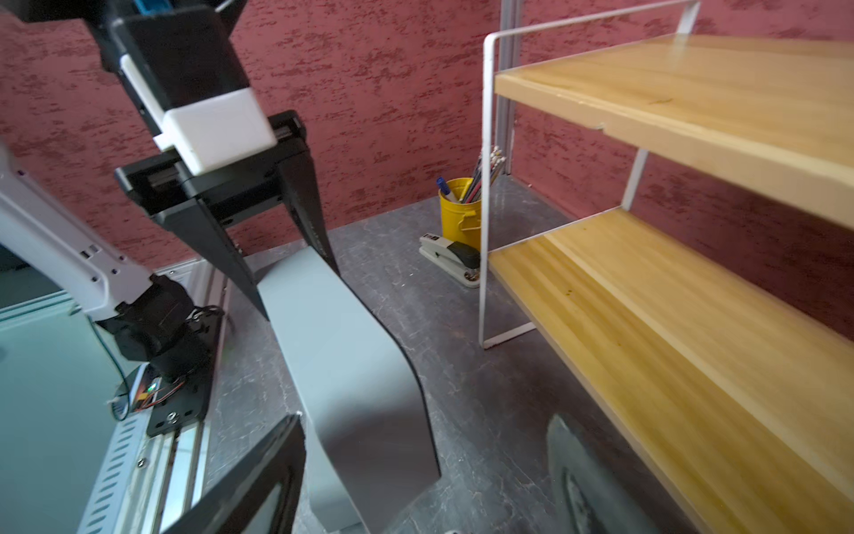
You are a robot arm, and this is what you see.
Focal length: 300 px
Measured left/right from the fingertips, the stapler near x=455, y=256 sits 5.6 cm right.
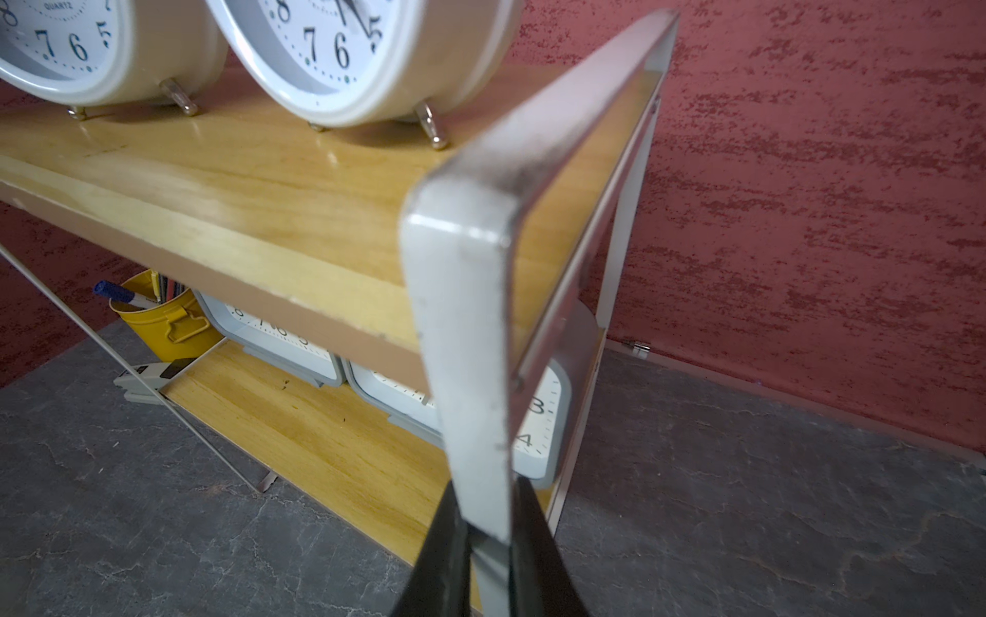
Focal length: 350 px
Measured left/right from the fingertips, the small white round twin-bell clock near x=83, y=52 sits 15.3 cm left.
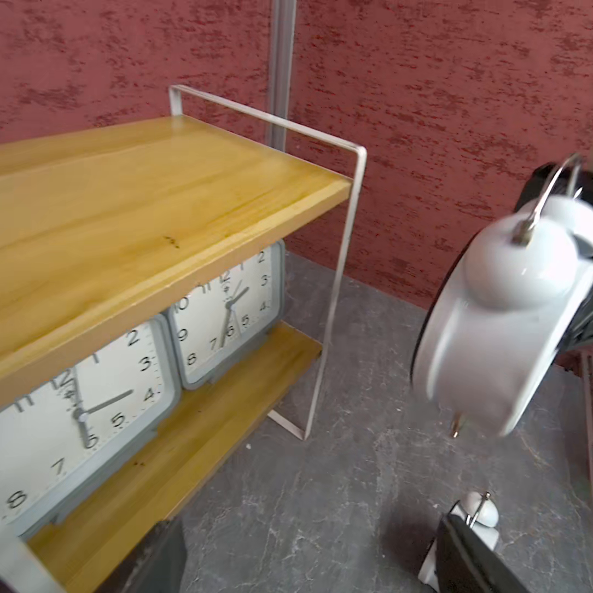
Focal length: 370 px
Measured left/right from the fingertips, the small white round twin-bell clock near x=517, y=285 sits 7.3 cm right.
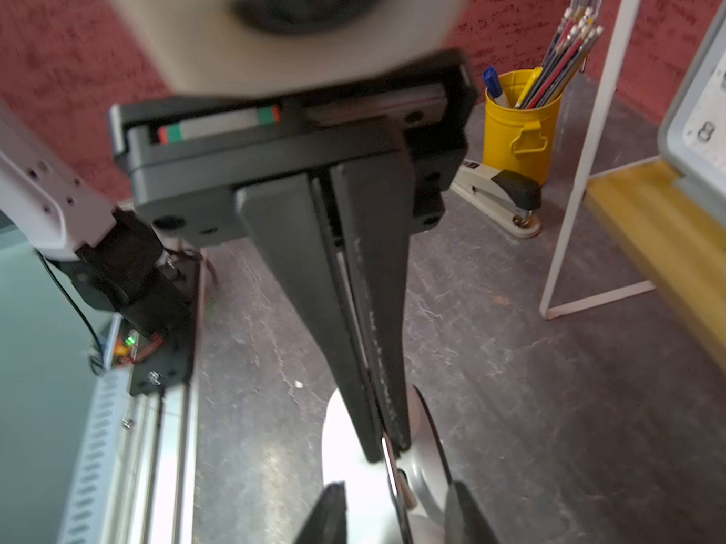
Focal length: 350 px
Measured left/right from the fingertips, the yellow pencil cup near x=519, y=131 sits 15.0 cm right.
